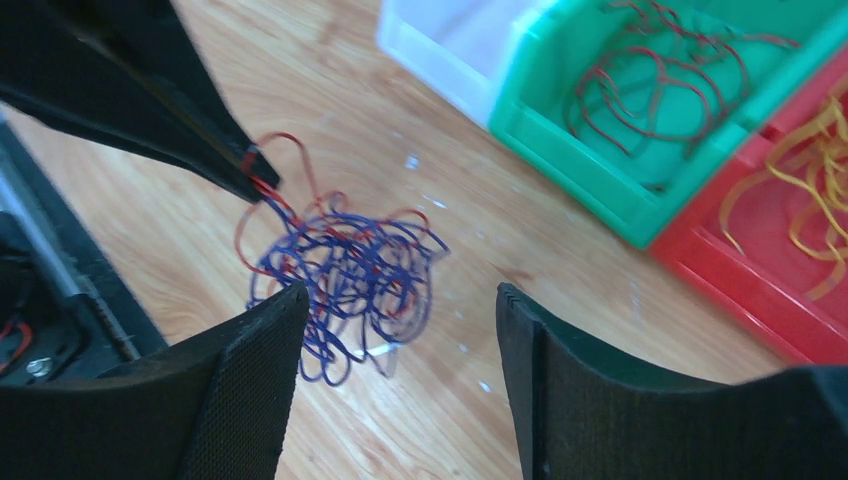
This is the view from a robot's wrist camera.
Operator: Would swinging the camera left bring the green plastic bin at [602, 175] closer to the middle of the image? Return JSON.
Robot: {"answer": "no"}
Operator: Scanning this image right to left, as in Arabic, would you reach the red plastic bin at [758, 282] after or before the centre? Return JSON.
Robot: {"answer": "before"}
